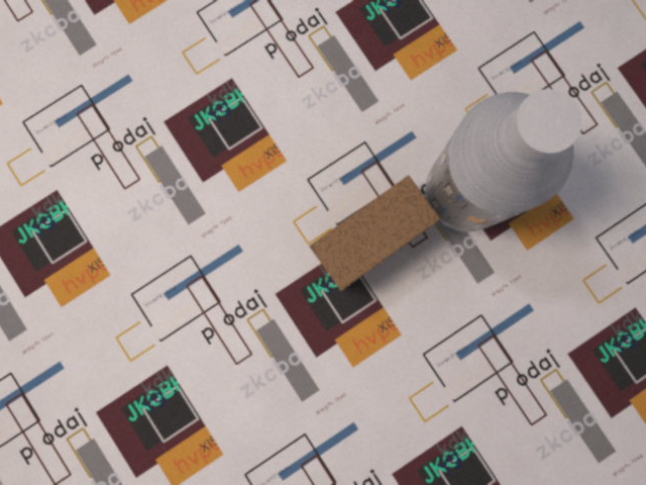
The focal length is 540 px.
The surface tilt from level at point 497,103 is 61 deg.
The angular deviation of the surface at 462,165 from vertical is 28 deg.
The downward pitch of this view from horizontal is 84 deg.
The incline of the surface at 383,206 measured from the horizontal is 0 deg.
